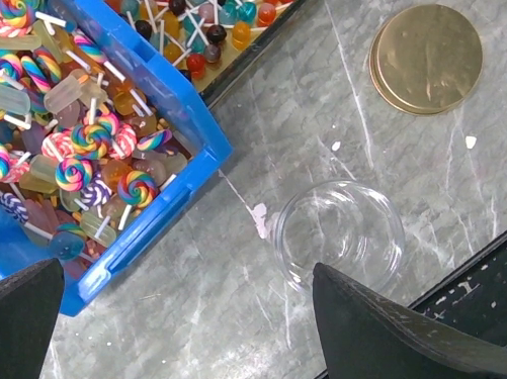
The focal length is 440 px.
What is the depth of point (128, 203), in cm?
29.2
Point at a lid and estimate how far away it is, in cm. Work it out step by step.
Position in the image: (425, 57)
Opposite edges: (369, 67), (481, 51)
Size in pixels = sqrt((481 - 369)^2 + (67 - 51)^2) = 113 px
Actual size: about 8.6 cm
Distance = focal length * actual size / size in pixels = 440 * 8.6 / 113 = 33.5 cm
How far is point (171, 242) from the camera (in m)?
0.340
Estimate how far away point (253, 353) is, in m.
0.339
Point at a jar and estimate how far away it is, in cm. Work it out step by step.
Position in the image: (338, 233)
Opposite edges: (269, 238), (404, 233)
Size in pixels = sqrt((404 - 269)^2 + (238 - 233)^2) = 135 px
Actual size: about 10.5 cm
Distance = focal length * actual size / size in pixels = 440 * 10.5 / 135 = 34.2 cm
